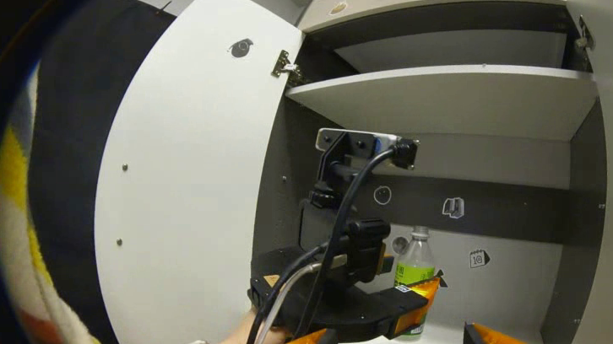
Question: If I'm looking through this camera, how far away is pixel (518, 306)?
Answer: 0.312 m

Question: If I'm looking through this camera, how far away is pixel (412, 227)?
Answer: 0.492 m

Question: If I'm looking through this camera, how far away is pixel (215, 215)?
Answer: 0.384 m

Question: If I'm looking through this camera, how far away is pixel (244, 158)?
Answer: 0.423 m

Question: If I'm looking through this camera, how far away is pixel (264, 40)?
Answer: 0.426 m

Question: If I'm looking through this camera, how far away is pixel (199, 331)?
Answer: 0.334 m

